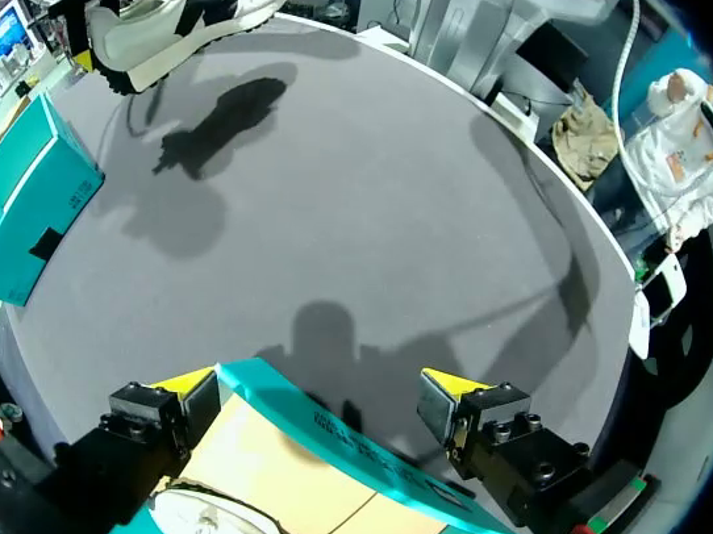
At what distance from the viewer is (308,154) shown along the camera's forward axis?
0.374 metres

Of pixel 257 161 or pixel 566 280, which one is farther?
pixel 566 280

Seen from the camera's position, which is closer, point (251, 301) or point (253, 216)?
point (251, 301)

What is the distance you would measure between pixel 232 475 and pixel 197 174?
40.5cm

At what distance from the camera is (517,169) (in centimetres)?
44.7

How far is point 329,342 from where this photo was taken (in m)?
0.308

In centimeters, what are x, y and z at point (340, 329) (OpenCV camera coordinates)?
(-1.8, 7.2, 31.4)

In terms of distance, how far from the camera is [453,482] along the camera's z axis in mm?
277

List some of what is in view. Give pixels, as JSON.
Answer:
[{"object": "box wall", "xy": [354, 453]}]

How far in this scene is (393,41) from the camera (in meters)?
0.877

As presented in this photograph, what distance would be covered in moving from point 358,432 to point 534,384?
276 mm

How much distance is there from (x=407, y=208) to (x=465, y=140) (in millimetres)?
207

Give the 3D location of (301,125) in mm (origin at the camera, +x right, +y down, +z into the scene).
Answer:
(-81, -221, 389)

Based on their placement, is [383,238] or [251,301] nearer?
[251,301]

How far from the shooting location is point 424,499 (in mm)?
161

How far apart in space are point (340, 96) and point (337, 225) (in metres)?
0.257

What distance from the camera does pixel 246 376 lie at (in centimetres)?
18.1

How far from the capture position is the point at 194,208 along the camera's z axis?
32.5 centimetres
